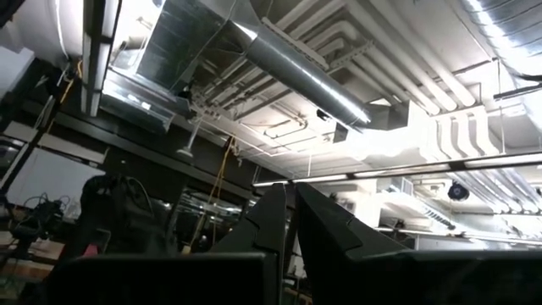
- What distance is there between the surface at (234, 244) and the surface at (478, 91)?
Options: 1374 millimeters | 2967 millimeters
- 2967 millimeters
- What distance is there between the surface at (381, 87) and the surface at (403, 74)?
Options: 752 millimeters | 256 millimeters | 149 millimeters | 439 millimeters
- 256 millimeters
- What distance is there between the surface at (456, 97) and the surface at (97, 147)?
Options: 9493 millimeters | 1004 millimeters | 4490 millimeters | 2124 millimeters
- 4490 millimeters
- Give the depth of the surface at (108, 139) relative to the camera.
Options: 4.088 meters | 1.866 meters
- 4.088 meters
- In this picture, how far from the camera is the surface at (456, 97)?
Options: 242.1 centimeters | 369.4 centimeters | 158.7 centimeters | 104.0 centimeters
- 242.1 centimeters
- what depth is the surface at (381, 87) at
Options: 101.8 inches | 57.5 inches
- 101.8 inches
